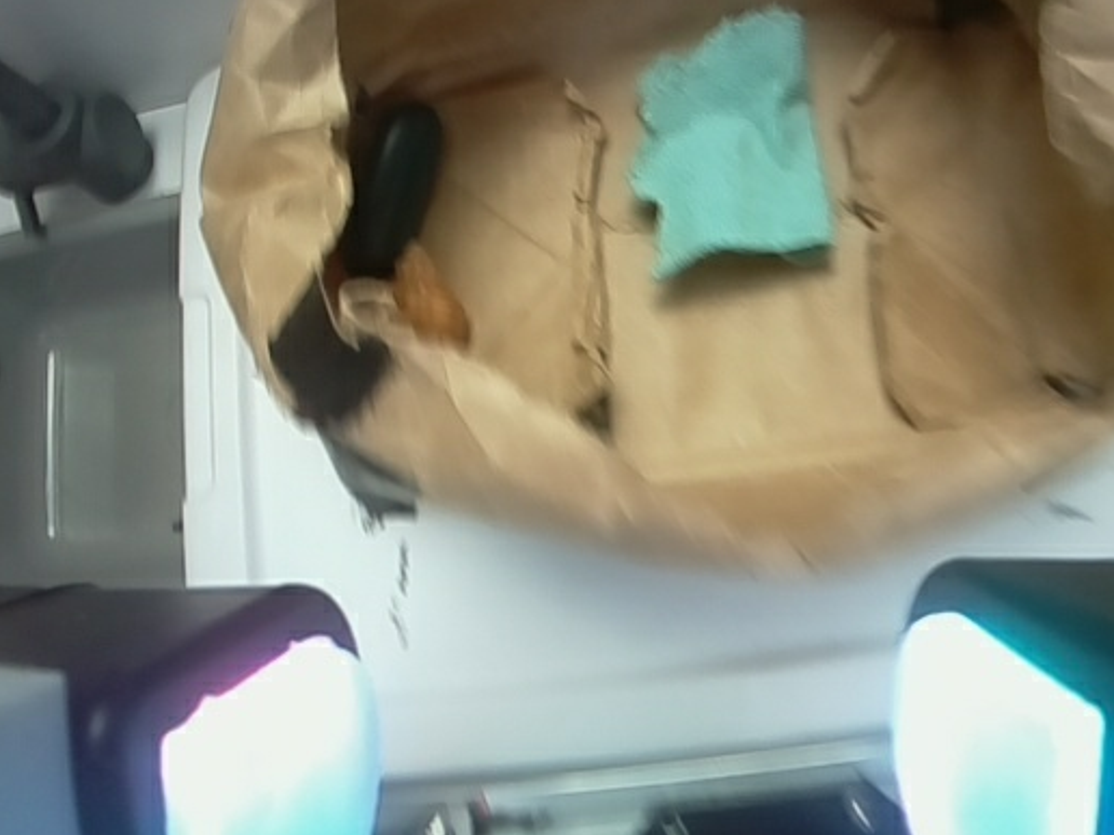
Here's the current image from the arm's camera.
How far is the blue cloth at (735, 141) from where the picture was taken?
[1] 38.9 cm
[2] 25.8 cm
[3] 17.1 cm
2
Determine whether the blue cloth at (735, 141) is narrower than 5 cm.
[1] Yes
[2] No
2
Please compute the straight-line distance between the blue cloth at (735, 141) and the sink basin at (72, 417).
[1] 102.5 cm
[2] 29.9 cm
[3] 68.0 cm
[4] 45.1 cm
2
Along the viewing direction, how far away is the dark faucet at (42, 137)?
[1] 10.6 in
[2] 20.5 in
1
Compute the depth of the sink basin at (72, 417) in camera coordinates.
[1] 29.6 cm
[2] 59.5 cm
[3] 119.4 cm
1
